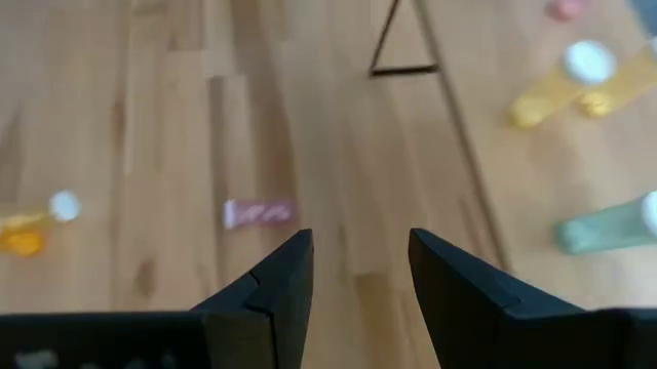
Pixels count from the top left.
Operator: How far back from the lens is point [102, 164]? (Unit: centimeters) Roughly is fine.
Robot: about 34 centimeters
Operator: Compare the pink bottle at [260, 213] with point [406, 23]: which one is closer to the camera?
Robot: the pink bottle at [260, 213]
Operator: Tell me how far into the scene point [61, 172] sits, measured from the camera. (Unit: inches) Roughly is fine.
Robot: about 13 inches
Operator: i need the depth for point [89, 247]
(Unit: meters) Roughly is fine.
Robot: about 0.31 meters
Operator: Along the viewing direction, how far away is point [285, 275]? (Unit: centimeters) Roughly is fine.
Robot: about 7 centimeters
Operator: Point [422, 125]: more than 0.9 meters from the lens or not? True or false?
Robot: false
